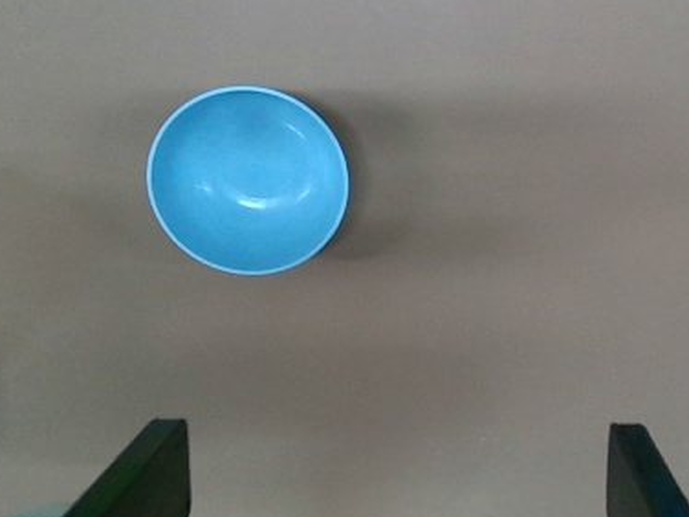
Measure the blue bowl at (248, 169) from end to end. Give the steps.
Actual span ≈ 13.4 cm
Edges: (147, 180), (347, 180)
Apparent span = 347 - 147 = 200 px
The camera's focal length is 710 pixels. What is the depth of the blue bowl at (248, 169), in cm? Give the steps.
Distance from the camera = focal length × actual span / apparent span = 710 × 13.4 / 200 = 47.6 cm
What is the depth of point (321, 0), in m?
0.51
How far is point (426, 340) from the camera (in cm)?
58.7
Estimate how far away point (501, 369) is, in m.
0.60
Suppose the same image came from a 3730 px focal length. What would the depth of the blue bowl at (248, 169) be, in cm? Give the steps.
Distance from the camera = focal length × actual span / apparent span = 3730 × 13.4 / 200 = 249.9 cm
